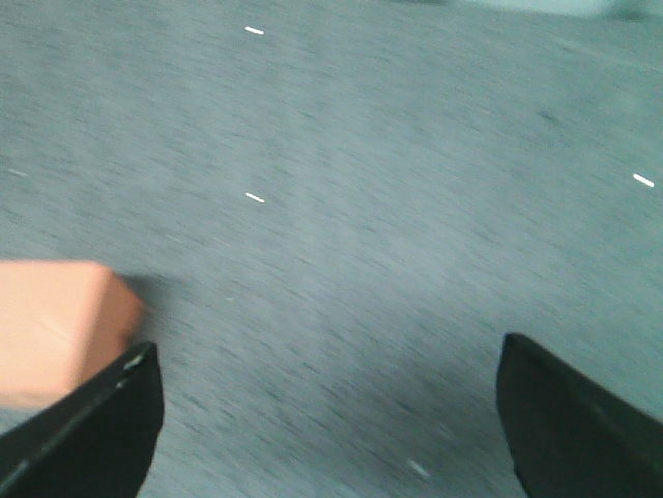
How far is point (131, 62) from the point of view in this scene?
38.5 centimetres

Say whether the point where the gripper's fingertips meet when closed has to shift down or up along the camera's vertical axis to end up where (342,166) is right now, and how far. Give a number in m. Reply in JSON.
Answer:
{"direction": "up", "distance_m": 0.080}

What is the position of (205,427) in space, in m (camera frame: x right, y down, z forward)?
(-0.065, 0.101, 0.271)

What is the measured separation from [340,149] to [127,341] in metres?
0.183

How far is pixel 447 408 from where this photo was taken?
0.919 ft

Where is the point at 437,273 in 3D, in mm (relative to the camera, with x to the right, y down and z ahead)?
(68, 23, 317)

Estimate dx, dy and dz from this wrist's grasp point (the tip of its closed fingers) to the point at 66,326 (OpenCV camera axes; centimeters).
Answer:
(-12.0, 0.8, 11.5)

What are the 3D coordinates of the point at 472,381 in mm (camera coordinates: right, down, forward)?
(81, 81, 287)

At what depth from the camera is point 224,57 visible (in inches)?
15.40

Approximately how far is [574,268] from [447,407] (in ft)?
0.401

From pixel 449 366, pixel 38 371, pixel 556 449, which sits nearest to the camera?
pixel 556 449

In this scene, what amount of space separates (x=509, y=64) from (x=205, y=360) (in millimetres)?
311

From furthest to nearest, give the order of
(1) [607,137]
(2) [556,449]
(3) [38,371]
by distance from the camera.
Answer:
(1) [607,137] > (3) [38,371] > (2) [556,449]

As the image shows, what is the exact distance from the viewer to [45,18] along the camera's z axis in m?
0.404

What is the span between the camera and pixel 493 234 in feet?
1.083

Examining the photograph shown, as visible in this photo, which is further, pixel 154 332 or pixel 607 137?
pixel 607 137

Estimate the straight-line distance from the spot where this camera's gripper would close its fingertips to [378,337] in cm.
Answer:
18.4

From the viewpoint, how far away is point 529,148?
36.2 cm

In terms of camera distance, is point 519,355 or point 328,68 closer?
point 519,355

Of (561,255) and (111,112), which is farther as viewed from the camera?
(111,112)

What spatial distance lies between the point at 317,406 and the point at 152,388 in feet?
0.608

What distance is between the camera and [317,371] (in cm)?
28.7

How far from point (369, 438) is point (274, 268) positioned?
0.366ft

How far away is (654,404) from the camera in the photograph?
28.5 cm

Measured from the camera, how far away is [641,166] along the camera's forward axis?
35.8cm

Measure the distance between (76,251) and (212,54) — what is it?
7.10 inches

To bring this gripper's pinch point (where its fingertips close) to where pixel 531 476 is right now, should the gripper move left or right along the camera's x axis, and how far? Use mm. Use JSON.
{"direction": "right", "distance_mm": 37}
